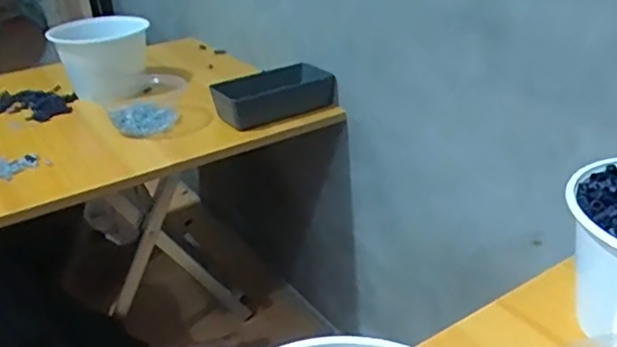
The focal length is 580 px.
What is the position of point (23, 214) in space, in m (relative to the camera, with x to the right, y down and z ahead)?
(-0.342, 0.050, 0.696)

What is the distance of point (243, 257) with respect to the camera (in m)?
1.706

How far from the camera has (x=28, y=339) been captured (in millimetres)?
909

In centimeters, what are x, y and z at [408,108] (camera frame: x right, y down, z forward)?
(14.0, -9.1, 81.1)

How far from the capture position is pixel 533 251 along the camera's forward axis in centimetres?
68.3

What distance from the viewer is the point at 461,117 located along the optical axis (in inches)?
28.84

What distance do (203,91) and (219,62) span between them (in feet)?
0.368

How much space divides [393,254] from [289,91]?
31.3 centimetres

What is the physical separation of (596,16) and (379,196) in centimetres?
47.0

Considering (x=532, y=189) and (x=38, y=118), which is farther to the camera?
(x=38, y=118)

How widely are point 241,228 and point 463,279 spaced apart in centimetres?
97.8

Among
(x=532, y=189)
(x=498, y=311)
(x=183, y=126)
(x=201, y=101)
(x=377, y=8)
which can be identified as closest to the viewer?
(x=498, y=311)

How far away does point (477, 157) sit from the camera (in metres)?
0.732

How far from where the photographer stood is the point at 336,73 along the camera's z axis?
0.913 metres

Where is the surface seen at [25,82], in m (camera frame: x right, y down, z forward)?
(-0.550, -0.177, 1.127)

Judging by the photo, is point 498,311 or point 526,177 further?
point 526,177

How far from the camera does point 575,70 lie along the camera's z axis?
0.576 meters

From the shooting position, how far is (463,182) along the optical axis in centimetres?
76.8

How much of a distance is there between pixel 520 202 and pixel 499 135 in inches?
3.24

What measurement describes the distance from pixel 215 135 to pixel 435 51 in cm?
38.8

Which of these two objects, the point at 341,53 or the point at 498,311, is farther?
the point at 341,53

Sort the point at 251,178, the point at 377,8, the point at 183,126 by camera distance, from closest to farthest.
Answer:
the point at 377,8 < the point at 183,126 < the point at 251,178

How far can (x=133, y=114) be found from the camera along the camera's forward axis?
870mm
